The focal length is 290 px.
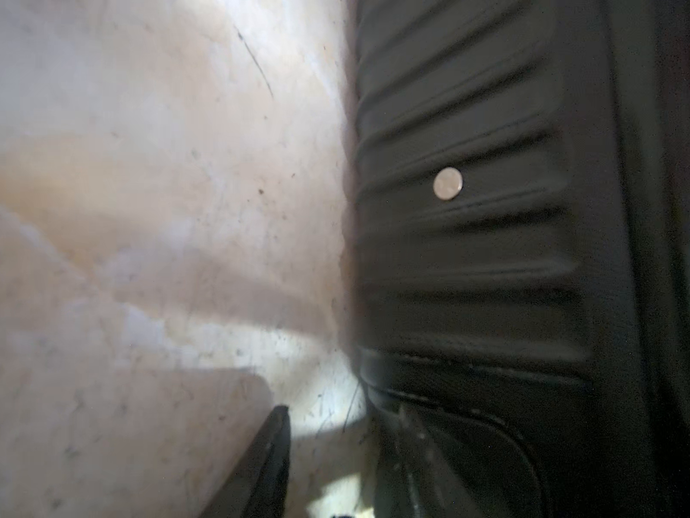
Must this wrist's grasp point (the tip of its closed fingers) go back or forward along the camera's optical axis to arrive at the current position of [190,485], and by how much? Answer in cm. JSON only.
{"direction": "back", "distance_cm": 1.9}

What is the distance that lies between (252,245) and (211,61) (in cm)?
5.6

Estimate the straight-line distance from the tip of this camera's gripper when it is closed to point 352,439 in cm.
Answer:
4.3

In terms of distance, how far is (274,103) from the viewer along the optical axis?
11.0 centimetres

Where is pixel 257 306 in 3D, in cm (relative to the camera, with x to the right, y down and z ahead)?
(-2.9, 1.5, 9.7)

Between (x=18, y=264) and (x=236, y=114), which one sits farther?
(x=236, y=114)

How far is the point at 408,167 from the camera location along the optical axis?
0.374 feet

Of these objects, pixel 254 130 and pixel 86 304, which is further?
pixel 254 130

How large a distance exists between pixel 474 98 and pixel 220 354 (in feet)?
0.366

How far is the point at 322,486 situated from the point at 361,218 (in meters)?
0.104

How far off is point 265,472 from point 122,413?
36 millimetres

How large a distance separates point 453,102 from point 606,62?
40 millimetres

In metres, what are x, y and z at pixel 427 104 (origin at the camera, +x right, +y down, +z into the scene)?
(0.031, -0.055, 0.110)

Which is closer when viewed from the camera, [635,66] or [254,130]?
[635,66]

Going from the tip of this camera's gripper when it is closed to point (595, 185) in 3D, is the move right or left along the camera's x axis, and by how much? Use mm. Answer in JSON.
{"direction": "right", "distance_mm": 65}

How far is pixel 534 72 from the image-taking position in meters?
0.086

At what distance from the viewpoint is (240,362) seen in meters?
0.091

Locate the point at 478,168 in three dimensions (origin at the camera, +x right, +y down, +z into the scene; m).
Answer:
(0.043, -0.028, 0.095)

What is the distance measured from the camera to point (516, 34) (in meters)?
0.090

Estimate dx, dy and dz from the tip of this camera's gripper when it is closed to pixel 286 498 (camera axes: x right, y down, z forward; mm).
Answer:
(-18, 25, 1)

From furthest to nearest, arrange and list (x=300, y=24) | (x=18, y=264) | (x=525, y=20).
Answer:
(x=300, y=24)
(x=525, y=20)
(x=18, y=264)

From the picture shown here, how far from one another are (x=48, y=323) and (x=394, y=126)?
0.392 feet

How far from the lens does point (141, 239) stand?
2.84 inches

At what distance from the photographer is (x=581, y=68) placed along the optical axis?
0.077 m

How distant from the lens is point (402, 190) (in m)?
0.116

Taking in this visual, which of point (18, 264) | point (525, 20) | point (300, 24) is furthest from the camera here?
point (300, 24)

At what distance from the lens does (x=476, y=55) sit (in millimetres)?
98
